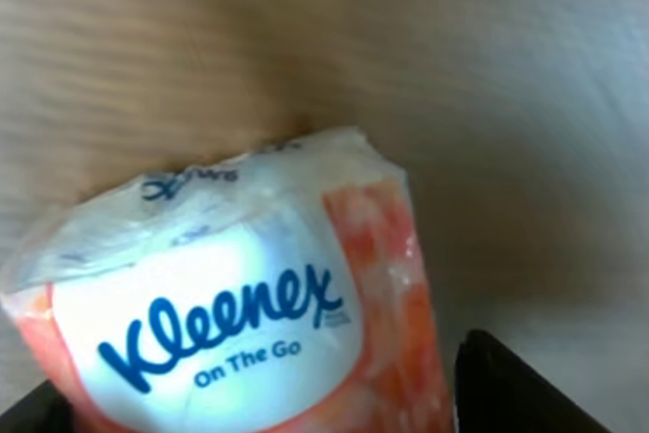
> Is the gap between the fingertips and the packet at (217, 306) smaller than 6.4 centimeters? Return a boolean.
true
